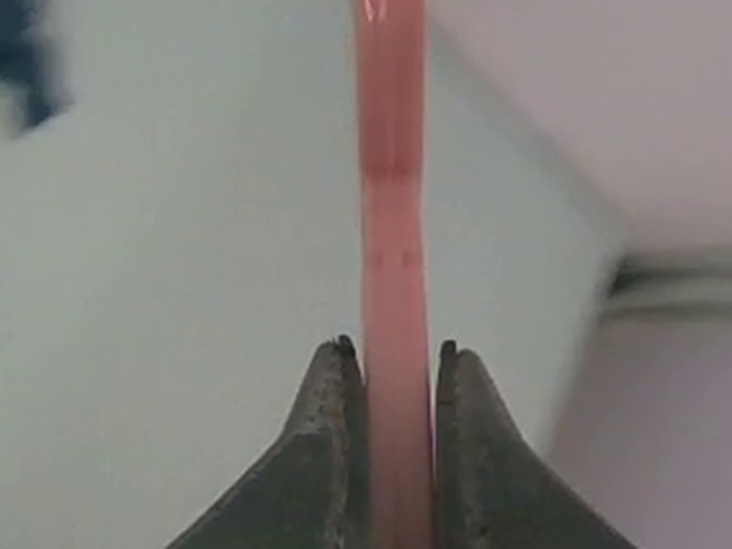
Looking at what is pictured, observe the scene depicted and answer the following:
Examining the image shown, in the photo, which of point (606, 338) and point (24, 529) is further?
point (606, 338)

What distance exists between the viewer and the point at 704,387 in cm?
55.7

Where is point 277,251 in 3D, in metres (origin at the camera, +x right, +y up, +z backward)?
(-0.035, 0.010, -0.455)

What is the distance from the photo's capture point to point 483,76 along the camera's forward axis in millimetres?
525

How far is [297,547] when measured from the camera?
84mm

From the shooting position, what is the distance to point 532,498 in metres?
0.10

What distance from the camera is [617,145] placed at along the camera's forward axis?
53.3 cm

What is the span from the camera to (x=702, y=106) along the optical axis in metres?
0.48

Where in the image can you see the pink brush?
(387, 63)

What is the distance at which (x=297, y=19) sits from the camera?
18.27 inches

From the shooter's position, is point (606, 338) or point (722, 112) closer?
point (722, 112)

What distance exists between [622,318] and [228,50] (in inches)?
10.92

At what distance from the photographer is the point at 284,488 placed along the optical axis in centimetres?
9.7

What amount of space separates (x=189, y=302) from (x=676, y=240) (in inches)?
11.18

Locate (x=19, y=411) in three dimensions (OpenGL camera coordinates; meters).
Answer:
(-0.118, -0.047, -0.389)

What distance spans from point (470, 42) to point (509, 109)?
44 millimetres

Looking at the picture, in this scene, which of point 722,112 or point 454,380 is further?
point 722,112

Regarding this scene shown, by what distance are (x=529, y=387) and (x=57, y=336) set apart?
23.7 cm
